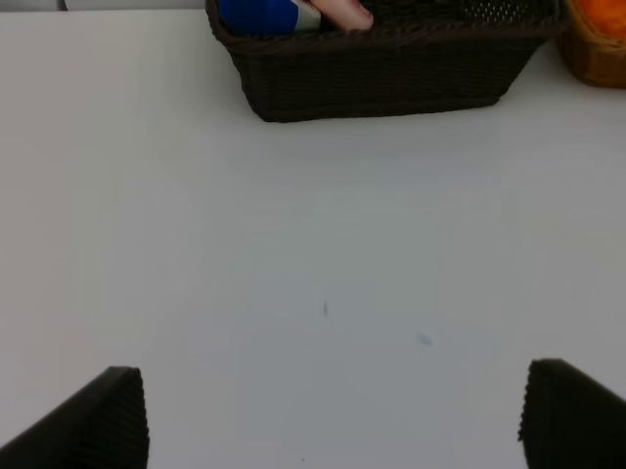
Depth to the spot at pixel (66, 259), please. No need to be exact.

44 centimeters

Depth reading at the spot at pixel (77, 182)? No need to be exact.

49 centimeters

How far is the spot at pixel (77, 182) to the spot at pixel (441, 173)? No need to be exact.

30 centimeters

The spot at pixel (70, 177) and the spot at pixel (92, 327): which one is nearer to the camera?

The spot at pixel (92, 327)

Checking: how far is the spot at pixel (40, 59) from my camera right now? No need to be exact.

57 centimeters

Let me know the depth of the spot at pixel (441, 173). No need to be exact.

51 centimeters

Quick one: depth of the spot at pixel (445, 96)? No need to be exact.

53 centimeters

